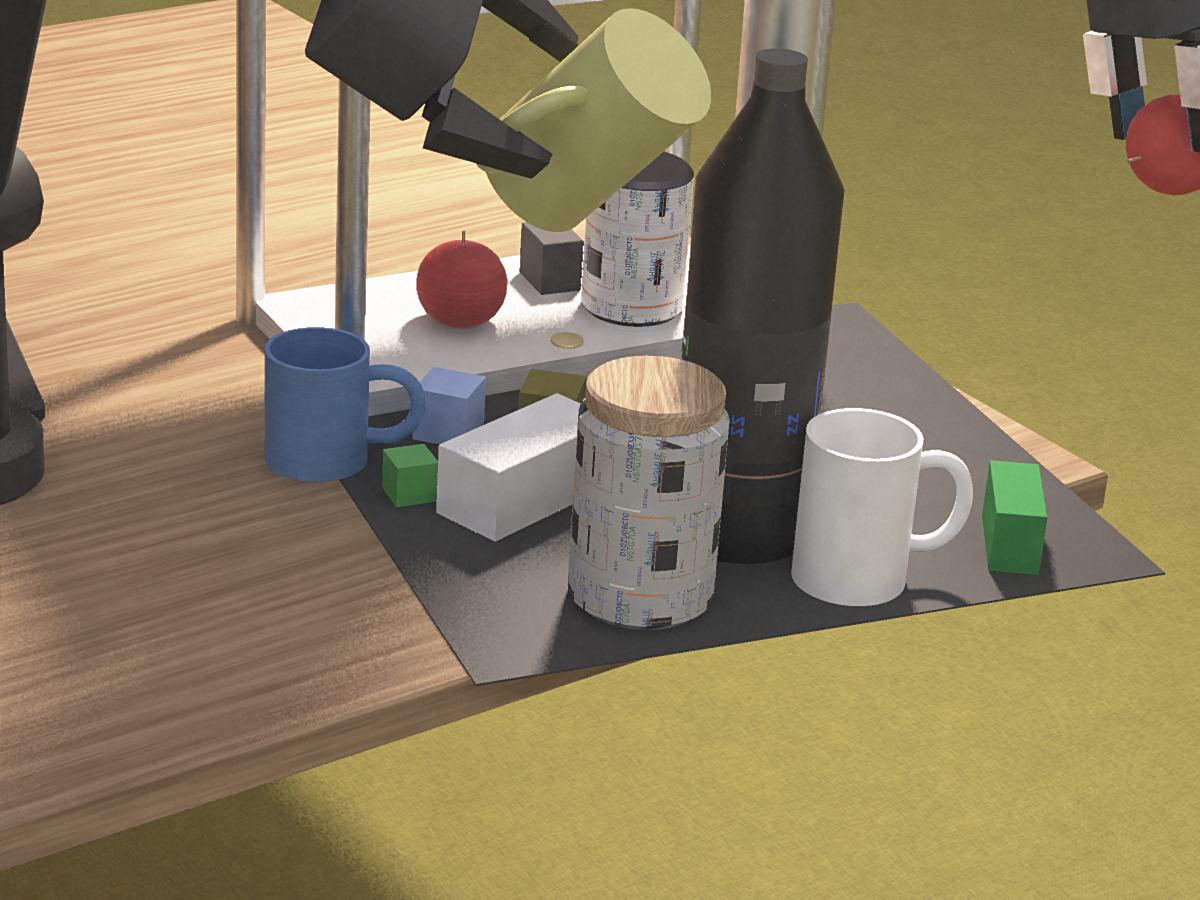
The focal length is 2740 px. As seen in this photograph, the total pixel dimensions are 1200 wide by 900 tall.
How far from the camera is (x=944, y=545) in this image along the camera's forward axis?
171.9 centimetres

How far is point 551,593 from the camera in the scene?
64.42 inches

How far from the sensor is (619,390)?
156.3cm

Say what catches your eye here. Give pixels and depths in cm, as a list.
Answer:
- block (510, 469): 167.4 cm
- mug (326, 404): 172.1 cm

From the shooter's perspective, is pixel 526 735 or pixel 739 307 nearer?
pixel 739 307

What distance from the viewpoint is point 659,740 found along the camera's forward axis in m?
2.734

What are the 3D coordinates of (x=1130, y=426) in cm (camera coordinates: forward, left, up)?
(344.2, -66.6, 3.0)

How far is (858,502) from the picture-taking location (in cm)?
161.3

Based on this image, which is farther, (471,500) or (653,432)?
(471,500)

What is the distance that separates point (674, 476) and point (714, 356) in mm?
106

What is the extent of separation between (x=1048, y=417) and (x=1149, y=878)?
0.985 metres

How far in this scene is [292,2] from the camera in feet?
15.588

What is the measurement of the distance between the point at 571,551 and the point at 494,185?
269 millimetres

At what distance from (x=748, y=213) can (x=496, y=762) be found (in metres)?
1.201

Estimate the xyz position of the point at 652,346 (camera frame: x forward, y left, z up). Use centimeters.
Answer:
(192.3, -3.7, 7.3)

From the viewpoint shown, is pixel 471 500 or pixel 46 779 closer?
pixel 46 779

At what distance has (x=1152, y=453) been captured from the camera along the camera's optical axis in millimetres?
3377

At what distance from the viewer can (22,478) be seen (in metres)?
1.696
